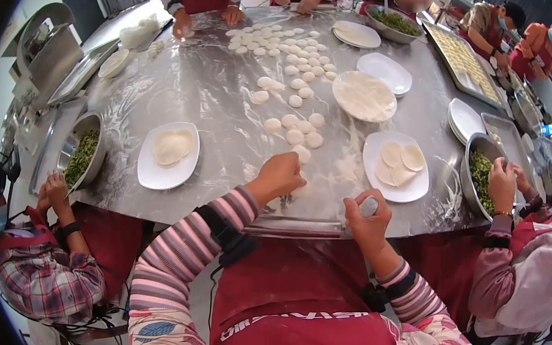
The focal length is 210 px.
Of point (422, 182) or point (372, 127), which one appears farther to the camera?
point (372, 127)

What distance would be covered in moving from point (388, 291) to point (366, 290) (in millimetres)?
59

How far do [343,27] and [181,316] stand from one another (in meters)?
0.956

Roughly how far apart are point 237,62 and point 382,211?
60.6cm

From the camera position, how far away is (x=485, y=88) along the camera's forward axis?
590mm

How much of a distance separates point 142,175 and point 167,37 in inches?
27.83

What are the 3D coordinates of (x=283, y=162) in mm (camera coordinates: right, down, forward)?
(13, -18, 384)

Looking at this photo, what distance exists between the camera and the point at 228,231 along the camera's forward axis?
0.977ft

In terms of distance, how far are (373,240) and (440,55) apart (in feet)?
3.180

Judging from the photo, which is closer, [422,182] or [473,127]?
[422,182]

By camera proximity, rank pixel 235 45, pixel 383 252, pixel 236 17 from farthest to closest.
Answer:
pixel 236 17
pixel 235 45
pixel 383 252

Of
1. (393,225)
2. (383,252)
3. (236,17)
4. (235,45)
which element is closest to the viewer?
(383,252)

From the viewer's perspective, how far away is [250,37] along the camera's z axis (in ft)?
2.195

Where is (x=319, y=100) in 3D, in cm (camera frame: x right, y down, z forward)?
(11.4, -19.3, 53.9)

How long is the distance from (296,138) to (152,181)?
1.195 ft

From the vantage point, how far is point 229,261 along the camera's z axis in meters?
0.322

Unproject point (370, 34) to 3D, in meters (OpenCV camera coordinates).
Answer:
(0.366, -0.556, 0.653)

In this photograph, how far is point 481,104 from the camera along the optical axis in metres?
0.577

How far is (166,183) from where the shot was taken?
450mm

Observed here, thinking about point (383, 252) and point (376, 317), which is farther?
point (383, 252)

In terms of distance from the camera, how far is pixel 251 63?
0.609 metres

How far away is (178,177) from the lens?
1.492ft

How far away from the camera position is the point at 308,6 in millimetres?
697
